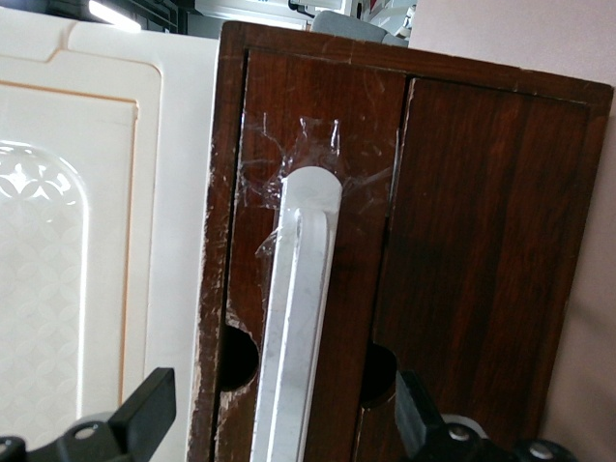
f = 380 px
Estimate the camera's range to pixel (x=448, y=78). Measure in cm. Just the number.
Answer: 19.0
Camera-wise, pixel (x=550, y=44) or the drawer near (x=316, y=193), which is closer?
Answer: drawer near (x=316, y=193)
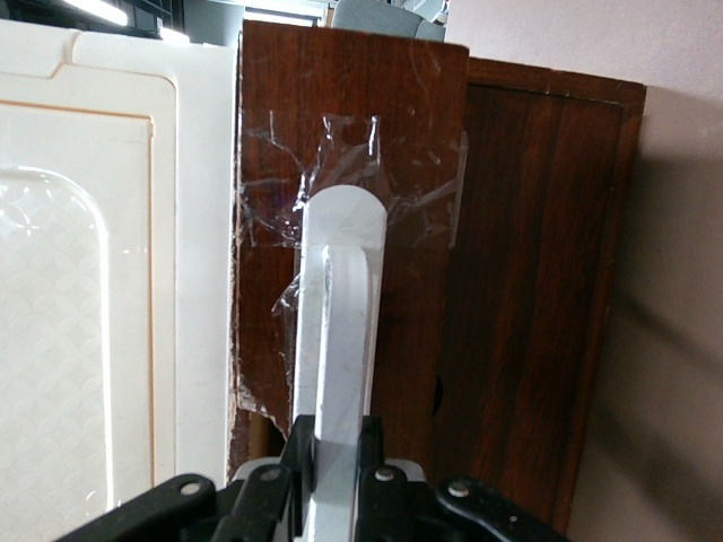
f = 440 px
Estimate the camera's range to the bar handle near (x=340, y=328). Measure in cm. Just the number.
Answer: 13.4
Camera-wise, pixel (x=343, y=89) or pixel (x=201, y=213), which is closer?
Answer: pixel (x=343, y=89)
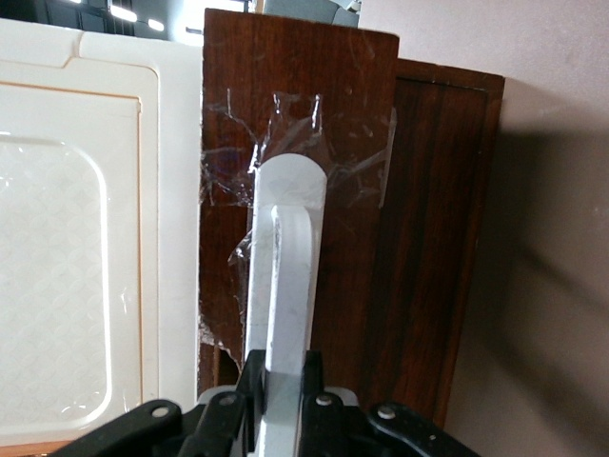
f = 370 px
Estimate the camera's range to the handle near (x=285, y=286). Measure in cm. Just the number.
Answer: 13.2
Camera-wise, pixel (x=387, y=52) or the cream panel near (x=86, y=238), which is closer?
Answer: pixel (x=387, y=52)
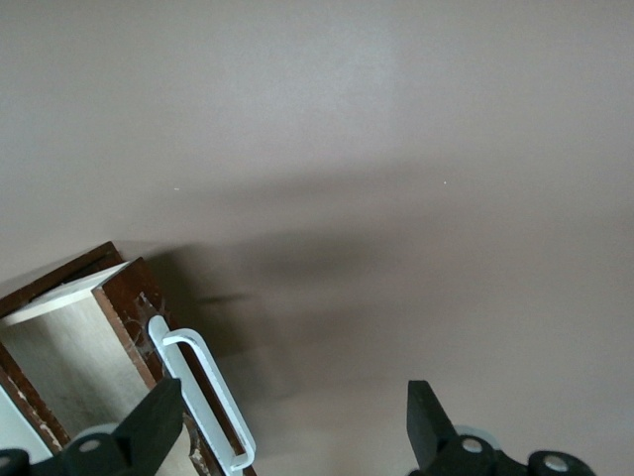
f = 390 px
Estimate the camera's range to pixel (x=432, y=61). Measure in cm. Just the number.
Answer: 42.6
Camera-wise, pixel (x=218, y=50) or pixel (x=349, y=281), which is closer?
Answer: pixel (x=218, y=50)
